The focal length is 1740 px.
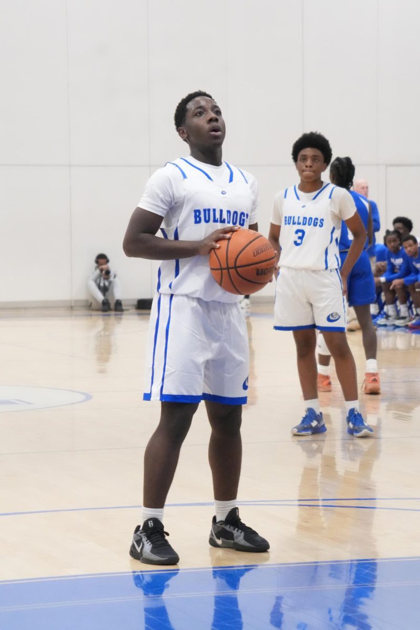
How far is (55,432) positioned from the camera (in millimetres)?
11585

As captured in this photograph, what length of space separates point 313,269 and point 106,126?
21659 millimetres

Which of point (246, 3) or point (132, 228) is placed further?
point (246, 3)

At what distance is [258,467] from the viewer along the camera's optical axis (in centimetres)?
982

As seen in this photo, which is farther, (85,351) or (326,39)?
(326,39)

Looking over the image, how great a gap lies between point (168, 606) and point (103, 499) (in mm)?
2705

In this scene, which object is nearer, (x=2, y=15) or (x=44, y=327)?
(x=44, y=327)

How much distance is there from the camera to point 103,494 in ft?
28.7

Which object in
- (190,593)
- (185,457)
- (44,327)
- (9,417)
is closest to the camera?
(190,593)

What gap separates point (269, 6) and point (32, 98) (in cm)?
512

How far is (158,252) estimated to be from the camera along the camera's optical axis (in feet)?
22.3

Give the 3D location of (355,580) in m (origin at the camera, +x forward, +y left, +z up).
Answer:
(6.35, -0.53, -0.97)

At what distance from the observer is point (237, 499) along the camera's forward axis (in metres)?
8.45

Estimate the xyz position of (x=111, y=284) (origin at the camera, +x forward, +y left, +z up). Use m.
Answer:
(32.25, 1.83, 0.57)

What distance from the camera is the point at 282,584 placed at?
632 cm

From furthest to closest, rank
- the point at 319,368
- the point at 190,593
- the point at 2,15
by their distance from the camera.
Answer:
the point at 2,15 → the point at 319,368 → the point at 190,593

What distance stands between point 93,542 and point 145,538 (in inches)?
18.2

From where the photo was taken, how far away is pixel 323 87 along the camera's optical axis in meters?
34.5

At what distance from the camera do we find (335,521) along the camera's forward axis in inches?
308

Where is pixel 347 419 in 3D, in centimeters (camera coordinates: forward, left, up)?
(1153, -91, -69)

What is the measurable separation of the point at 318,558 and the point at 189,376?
2.89 ft

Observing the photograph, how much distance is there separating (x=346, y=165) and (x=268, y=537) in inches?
224

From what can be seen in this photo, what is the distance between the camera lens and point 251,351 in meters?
19.8
